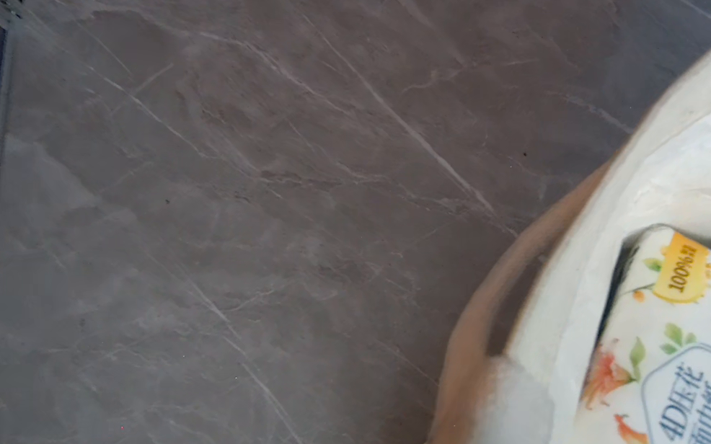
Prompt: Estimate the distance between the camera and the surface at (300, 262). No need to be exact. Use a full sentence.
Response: Along the camera's viewing axis, the surface at (300, 262) is 38 centimeters out.

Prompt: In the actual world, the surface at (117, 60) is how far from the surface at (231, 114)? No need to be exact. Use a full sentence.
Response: Measured in 3D, the distance from the surface at (117, 60) to the surface at (231, 114) is 11 centimeters.

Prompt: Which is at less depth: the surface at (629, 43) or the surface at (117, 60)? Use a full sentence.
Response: Of the two, the surface at (629, 43) and the surface at (117, 60), the one nearest the camera is the surface at (629, 43).

